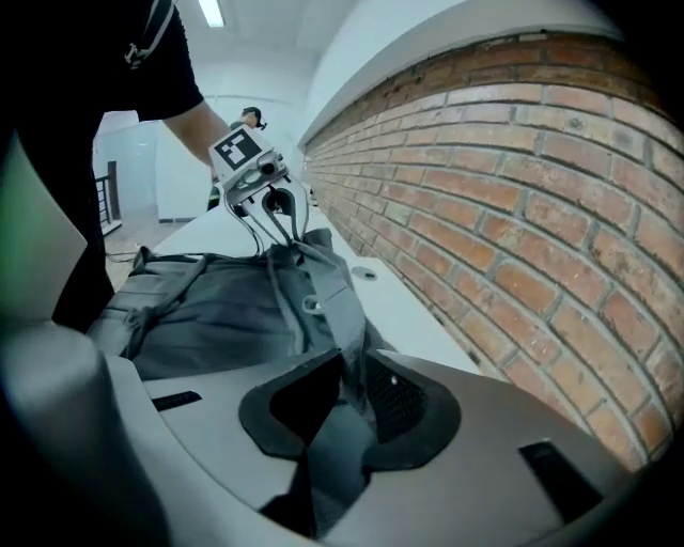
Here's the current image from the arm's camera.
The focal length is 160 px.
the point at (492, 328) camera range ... 23 cm.
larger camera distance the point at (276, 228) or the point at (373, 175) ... The point at (373, 175).
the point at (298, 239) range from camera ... 22 cm.
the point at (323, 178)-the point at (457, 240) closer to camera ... The point at (457, 240).
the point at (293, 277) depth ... 25 cm.
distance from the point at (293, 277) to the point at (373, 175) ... 52 cm.
